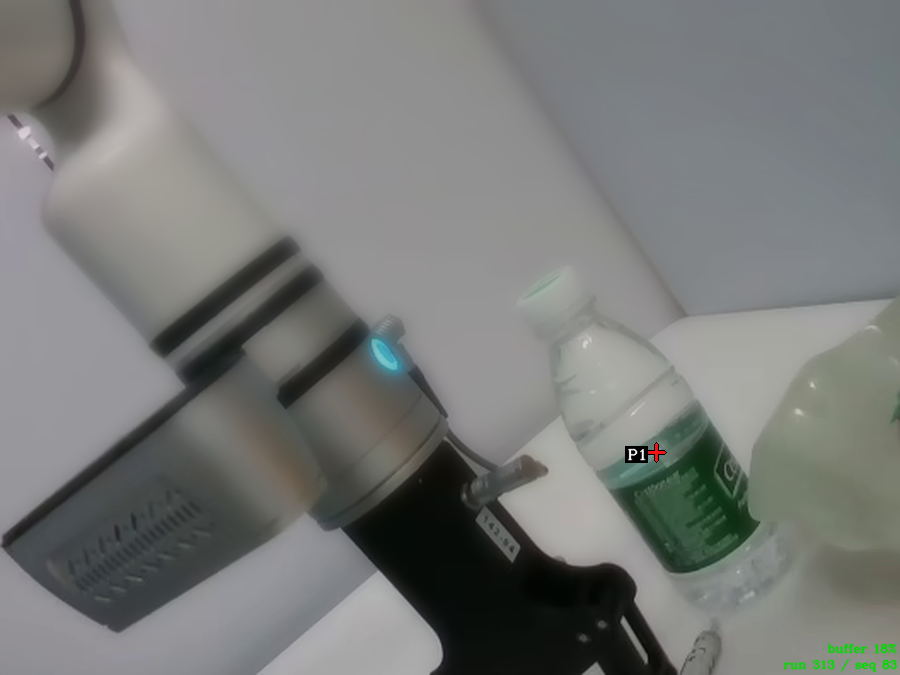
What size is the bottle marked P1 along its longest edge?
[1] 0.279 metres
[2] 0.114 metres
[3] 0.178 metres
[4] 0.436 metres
[3] 0.178 metres
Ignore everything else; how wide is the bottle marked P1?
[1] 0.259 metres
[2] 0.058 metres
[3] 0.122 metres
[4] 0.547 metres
[2] 0.058 metres
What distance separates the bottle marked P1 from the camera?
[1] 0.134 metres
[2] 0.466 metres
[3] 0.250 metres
[2] 0.466 metres
